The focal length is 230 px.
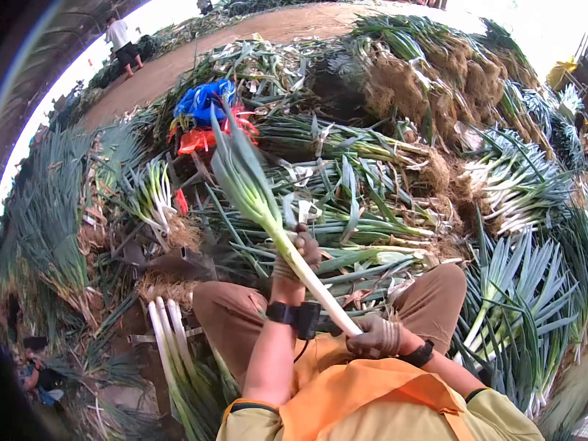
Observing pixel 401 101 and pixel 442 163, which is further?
pixel 401 101

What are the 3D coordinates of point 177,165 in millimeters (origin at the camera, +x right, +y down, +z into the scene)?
(-664, -306, 1138)

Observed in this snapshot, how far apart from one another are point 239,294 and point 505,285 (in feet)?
2.97

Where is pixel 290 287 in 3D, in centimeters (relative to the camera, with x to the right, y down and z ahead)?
(-0.8, 12.1, 40.2)

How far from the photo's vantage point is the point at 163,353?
621mm

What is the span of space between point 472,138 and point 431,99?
17.58 inches

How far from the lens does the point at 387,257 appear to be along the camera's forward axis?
2.469ft

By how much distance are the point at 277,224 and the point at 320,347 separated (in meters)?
0.29

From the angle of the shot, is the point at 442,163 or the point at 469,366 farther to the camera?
the point at 442,163

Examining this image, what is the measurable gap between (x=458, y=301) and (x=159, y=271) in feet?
3.26

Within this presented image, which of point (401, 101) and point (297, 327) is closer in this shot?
point (297, 327)

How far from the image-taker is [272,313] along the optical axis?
38.6cm

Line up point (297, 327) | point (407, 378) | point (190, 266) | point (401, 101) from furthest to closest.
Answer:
point (401, 101)
point (190, 266)
point (297, 327)
point (407, 378)

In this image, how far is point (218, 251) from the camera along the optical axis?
1.01 meters

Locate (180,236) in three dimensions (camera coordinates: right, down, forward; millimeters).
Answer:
(-413, 55, 744)

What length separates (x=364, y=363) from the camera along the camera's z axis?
0.27 m

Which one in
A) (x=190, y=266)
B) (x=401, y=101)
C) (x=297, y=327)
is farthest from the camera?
(x=401, y=101)

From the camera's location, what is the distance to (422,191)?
995mm

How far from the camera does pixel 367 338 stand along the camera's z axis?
1.092 feet

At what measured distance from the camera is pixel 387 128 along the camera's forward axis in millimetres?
1179

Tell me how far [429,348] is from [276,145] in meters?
1.12

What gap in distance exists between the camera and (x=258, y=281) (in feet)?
2.60

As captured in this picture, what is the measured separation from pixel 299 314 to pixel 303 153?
2.884 feet
